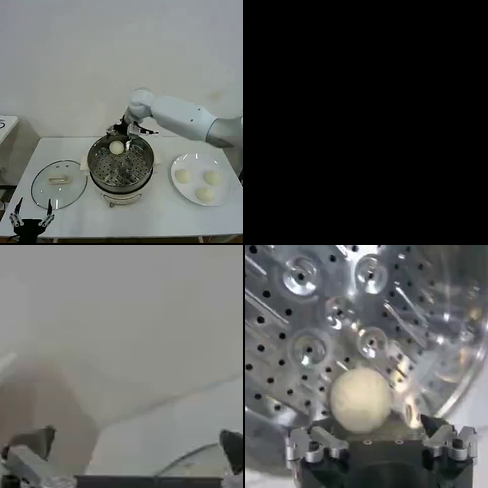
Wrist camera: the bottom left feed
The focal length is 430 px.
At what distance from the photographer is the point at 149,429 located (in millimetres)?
755

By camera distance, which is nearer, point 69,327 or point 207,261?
point 207,261

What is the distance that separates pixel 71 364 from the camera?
0.807 m

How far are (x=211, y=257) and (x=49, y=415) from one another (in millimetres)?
435

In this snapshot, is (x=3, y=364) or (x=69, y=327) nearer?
(x=3, y=364)

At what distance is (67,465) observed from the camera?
2.965 ft

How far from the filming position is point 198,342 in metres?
0.753

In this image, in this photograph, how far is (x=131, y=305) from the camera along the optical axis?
0.743 m

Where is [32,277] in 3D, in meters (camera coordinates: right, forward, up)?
(-0.158, 0.749, 0.159)

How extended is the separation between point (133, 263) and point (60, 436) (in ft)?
1.265

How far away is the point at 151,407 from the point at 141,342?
0.430 feet

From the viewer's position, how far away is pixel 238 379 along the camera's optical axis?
0.753 meters

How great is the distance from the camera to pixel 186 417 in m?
0.723

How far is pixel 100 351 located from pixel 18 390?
18.8cm

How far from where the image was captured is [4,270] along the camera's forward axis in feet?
2.463

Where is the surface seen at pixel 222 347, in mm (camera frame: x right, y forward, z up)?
(178, 751, 34)

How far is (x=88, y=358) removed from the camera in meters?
0.798

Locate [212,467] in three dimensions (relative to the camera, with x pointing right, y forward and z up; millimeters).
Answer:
(117, 560, -129)

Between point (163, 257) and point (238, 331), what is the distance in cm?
18.1

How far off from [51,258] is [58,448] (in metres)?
0.390
